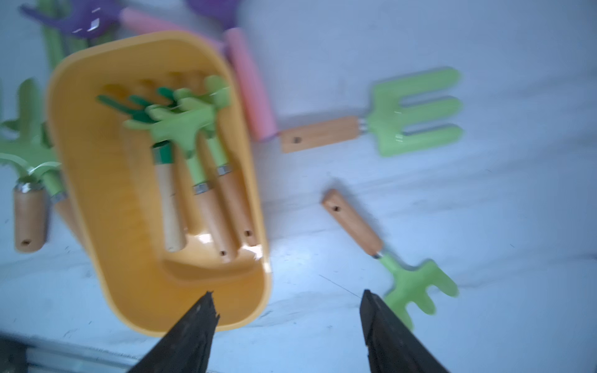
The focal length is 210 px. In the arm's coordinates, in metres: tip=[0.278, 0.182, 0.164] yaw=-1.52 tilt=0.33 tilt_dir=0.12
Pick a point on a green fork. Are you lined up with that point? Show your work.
Green fork: pixel (416, 113)
Where the gripper would land: (296, 214)
Error right in the image ≈ 0.123 m
Error up in the image ≈ 0.104 m
Image right, in the arm's axes = (cos(yaw), sin(yaw)) = (cos(-1.52), sin(-1.52)) = (0.051, -0.999)
Image up, in the arm's axes = (-sin(yaw), cos(yaw)) = (0.999, 0.051)
Move = error right × image right + error up × image up = 0.123 × (0.051, -0.999) + 0.104 × (0.999, 0.051) = (0.110, -0.118) m
Goal = tip + move = (0.278, 0.182) + (0.110, -0.118) = (0.388, 0.064) m
Distance to move = √(0.110² + (-0.118)²) = 0.161 m
Lined up (within 0.02 m)? 0.161 ≥ 0.02, so no
